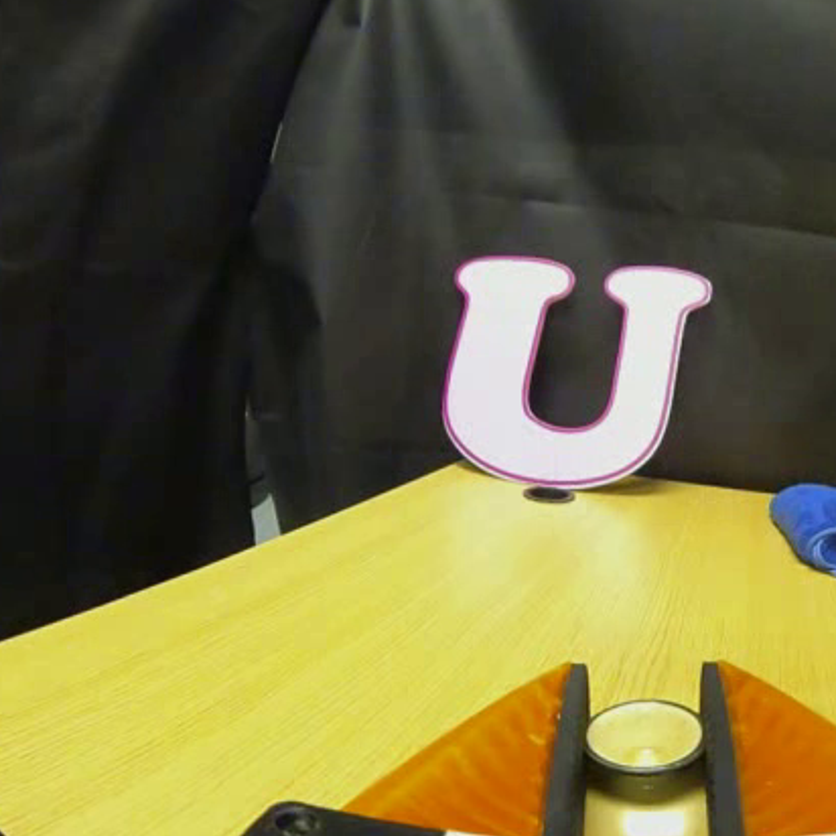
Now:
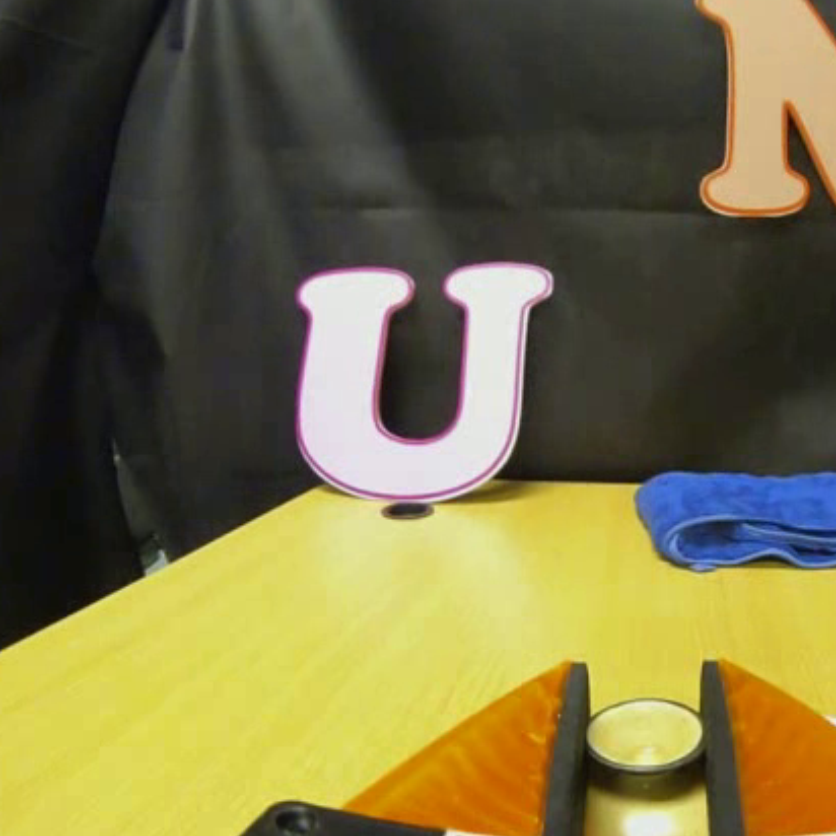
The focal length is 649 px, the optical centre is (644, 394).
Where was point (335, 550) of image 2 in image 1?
[470, 528]
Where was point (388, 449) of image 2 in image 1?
[535, 434]
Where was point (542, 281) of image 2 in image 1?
[701, 288]
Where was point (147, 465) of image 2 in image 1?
[276, 424]
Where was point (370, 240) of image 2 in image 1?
[533, 231]
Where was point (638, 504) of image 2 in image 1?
[774, 511]
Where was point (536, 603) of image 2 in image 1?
[667, 595]
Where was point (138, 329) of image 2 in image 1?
[291, 293]
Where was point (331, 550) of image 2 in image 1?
[466, 527]
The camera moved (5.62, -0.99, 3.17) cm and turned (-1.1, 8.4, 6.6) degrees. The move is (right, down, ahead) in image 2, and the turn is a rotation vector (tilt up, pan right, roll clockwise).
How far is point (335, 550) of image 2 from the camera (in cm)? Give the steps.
Same point in image 1: (470, 528)
Lens distortion: too large to triangulate
Depth ~ 50.5 cm
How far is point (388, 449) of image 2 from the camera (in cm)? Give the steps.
Same point in image 1: (535, 434)
Lens distortion: too large to triangulate
Depth ~ 68.1 cm
